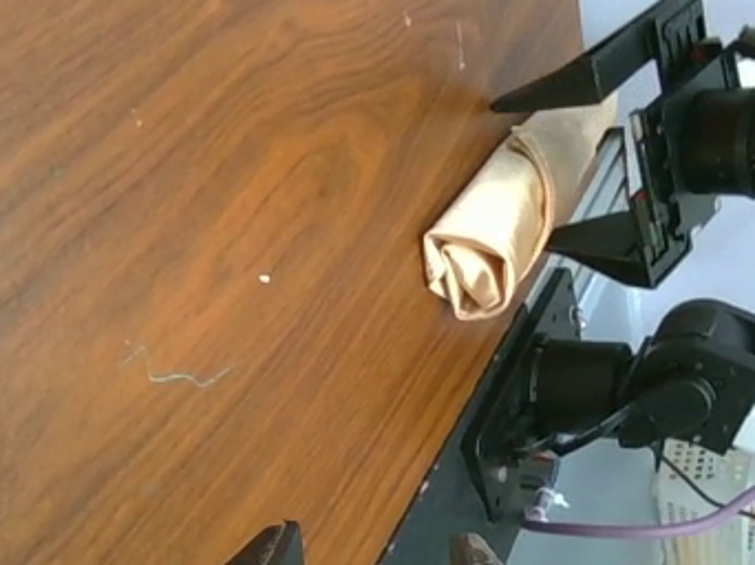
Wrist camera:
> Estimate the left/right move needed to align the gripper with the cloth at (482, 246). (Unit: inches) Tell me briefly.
About 1.6 inches right, I think.
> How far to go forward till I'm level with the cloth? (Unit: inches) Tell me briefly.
Something like 10.5 inches.
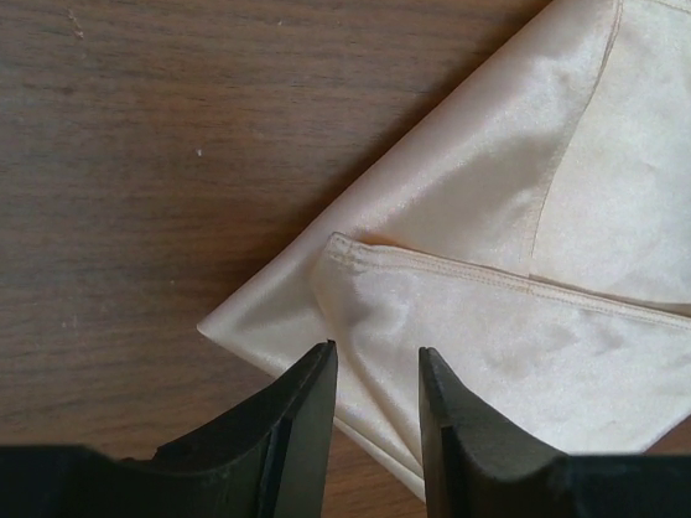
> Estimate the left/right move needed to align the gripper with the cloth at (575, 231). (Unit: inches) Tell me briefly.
About 3.6 inches right, I think.
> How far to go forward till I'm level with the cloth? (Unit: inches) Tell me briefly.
Something like 3.6 inches.
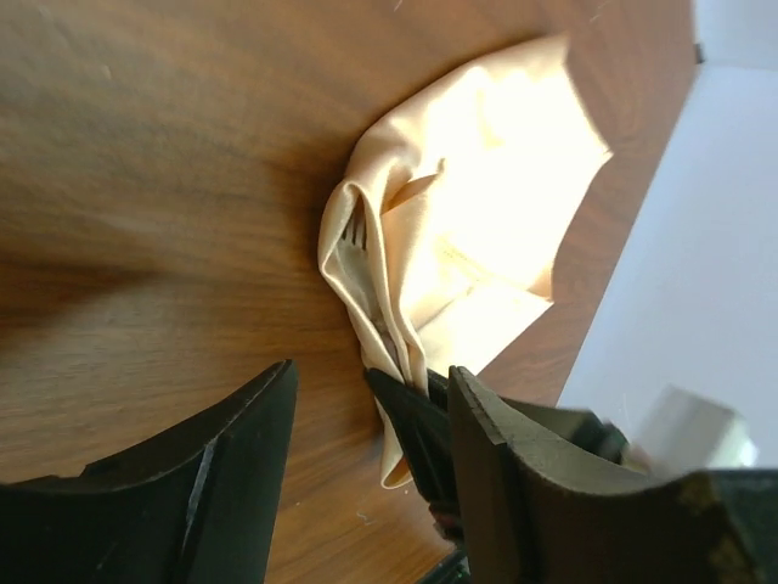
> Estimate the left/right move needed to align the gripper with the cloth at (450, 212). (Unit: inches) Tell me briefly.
About 1.6 inches right, I think.
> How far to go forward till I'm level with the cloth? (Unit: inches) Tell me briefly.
Something like 5.4 inches.
